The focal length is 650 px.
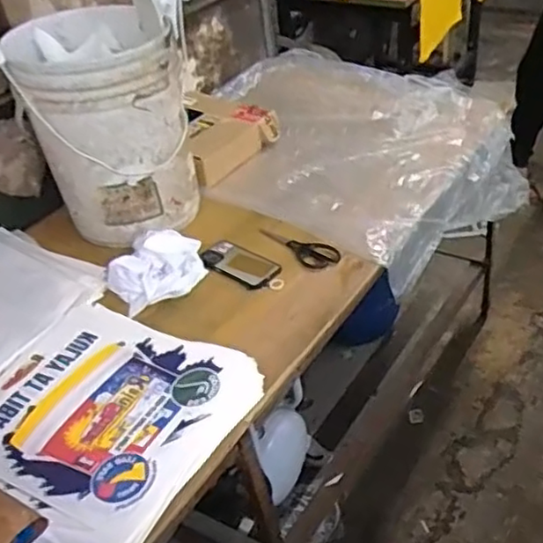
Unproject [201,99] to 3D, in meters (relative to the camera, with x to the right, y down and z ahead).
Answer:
(-0.183, -0.456, 1.797)

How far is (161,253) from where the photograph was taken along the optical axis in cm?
121.9

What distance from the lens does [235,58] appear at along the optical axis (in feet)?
6.49

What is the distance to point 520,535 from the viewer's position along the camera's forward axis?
1.48 metres

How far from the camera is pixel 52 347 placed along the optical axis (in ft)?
3.59

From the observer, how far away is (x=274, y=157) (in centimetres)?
157.0

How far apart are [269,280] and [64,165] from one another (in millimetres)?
438

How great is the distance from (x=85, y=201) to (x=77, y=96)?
0.22m

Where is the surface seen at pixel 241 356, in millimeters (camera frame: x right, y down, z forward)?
(-45, 135, 1023)

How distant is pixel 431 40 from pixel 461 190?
4.382ft

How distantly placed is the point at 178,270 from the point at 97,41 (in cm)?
52.7

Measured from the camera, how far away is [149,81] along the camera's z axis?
1.20 m

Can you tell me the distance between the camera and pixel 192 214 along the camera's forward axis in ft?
4.66

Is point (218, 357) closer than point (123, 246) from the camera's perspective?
Yes

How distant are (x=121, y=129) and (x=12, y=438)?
573 millimetres

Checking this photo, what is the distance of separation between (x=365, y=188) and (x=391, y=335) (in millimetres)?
844

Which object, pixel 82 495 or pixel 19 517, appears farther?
pixel 82 495

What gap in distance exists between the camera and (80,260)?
1285 mm

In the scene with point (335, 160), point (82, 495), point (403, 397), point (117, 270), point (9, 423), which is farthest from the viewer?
point (403, 397)

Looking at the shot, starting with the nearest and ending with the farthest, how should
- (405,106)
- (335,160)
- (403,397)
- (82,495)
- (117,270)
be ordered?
(82,495) → (117,270) → (335,160) → (405,106) → (403,397)

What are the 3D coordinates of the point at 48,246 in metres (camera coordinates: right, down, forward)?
(-0.443, -0.047, 1.363)

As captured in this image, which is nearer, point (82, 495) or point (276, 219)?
point (82, 495)

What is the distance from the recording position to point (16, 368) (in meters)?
1.06
